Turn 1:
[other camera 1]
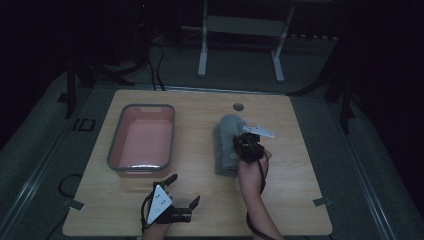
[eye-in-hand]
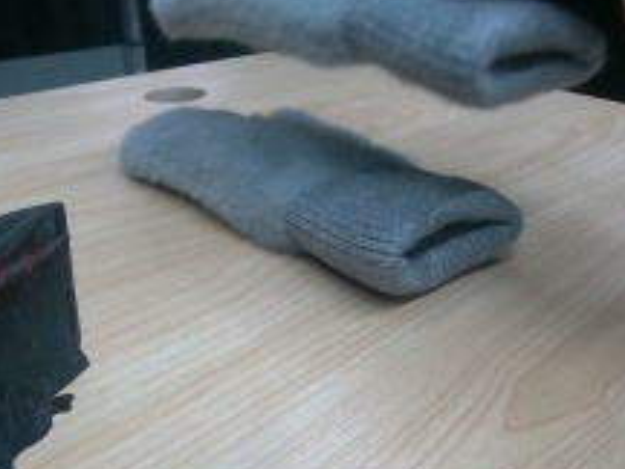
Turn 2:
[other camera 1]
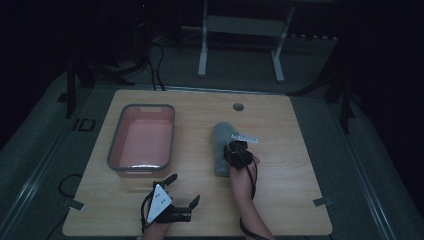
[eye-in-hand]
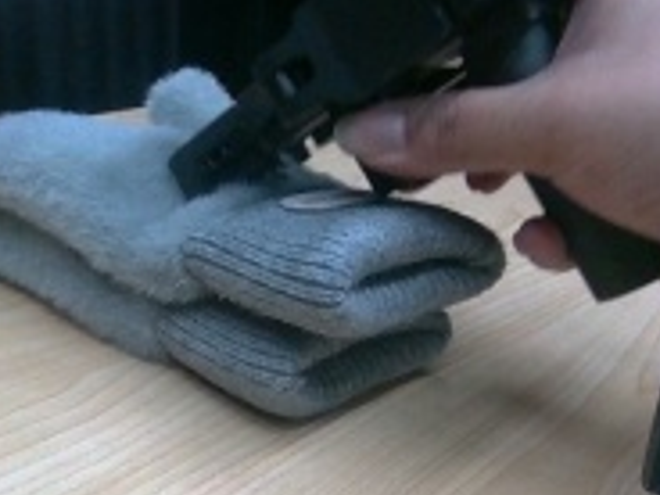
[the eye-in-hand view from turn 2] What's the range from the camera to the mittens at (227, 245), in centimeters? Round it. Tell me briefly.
Depth: 23cm.
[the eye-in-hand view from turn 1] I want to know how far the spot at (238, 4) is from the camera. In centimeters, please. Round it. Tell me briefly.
Around 27cm.
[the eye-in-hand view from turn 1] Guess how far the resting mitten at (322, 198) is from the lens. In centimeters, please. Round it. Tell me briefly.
Approximately 26cm.
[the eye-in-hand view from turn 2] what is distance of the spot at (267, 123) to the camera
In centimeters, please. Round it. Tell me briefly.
Roughly 23cm.
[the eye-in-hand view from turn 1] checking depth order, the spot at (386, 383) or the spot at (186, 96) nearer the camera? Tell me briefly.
Closer: the spot at (386, 383)
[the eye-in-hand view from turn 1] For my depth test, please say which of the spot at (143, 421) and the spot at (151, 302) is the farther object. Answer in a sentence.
The spot at (151, 302) lies farther out.
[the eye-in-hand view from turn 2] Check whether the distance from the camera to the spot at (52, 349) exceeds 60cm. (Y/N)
N.
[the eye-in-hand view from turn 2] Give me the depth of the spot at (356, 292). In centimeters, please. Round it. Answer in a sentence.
It's about 22cm away.
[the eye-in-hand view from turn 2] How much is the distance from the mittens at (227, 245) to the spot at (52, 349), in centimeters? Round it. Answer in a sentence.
My estimate is 9cm.
